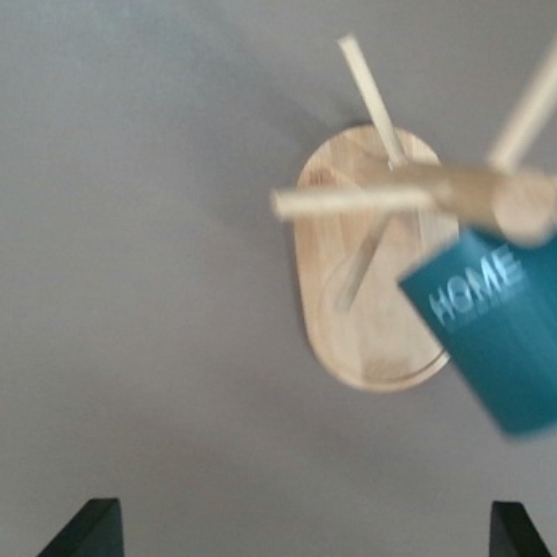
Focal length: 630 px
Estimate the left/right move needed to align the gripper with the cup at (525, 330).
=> right 8.9 cm
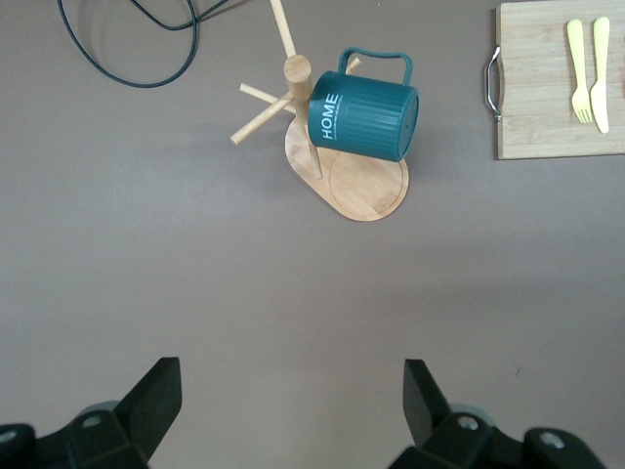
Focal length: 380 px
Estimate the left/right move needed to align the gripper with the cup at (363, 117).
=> right 5.7 cm
